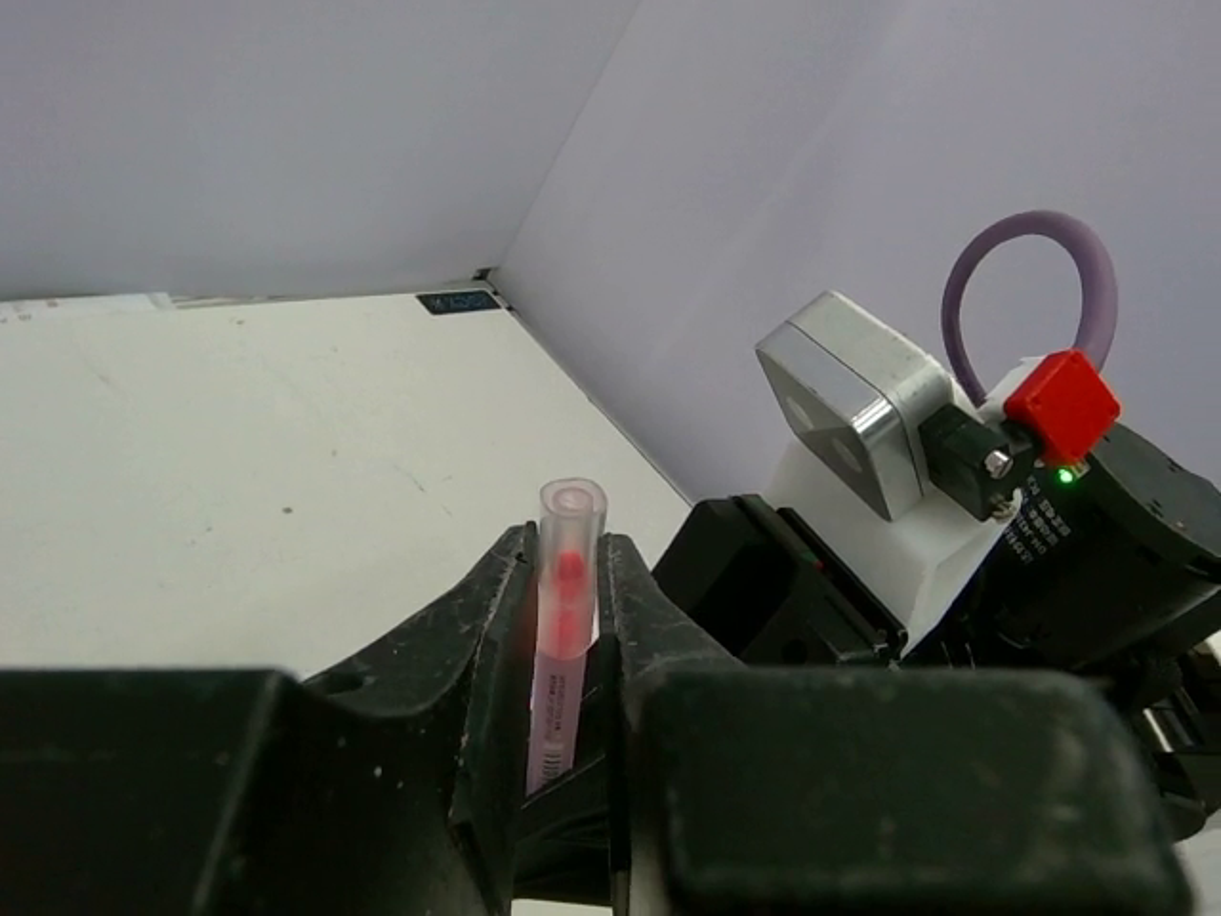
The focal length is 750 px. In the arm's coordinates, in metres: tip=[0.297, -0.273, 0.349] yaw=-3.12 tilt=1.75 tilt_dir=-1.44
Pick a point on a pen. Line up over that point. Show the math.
Pen: at (559, 630)
Where the gripper would land: (569, 549)
Offset right in the image ≈ 0.005 m
Offset up in the image ≈ -0.008 m
Image right, in the arm's axes = (cos(yaw), sin(yaw)) = (cos(-3.12), sin(-3.12)) = (-1.000, -0.022)
Image up, in the arm's axes = (-sin(yaw), cos(yaw)) = (0.022, -1.000)
Move = offset right * image right + offset up * image up = 0.005 * (-1.000, -0.022) + (-0.008) * (0.022, -1.000) = (-0.005, 0.008) m
New position = tip + move = (0.297, -0.273) + (-0.005, 0.008) = (0.292, -0.265) m
Distance to move = sqrt((-0.005)^2 + 0.008^2) = 0.009 m
Lined up before the move (within 0.02 m)? 0.009 < 0.02, so yes
